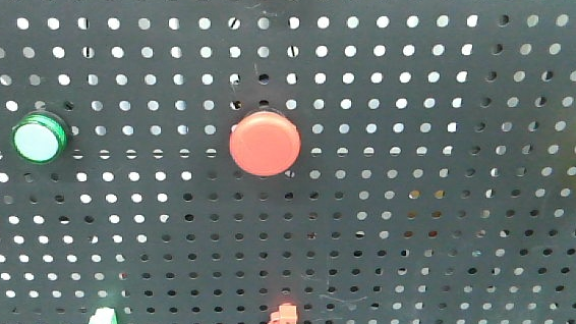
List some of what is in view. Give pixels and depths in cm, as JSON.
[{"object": "black perforated pegboard panel", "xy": [158, 154], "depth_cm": 29.9}, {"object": "green round push button", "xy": [38, 138], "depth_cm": 28.1}]
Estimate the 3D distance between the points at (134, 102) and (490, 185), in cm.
22.4
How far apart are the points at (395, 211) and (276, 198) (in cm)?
7.7
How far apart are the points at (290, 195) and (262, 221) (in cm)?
2.7
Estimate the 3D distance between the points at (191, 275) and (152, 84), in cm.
13.9
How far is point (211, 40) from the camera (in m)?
0.270
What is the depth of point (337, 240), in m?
0.331
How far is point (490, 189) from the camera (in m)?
0.316
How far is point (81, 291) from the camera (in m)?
0.349
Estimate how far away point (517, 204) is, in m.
0.322
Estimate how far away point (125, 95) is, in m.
0.282
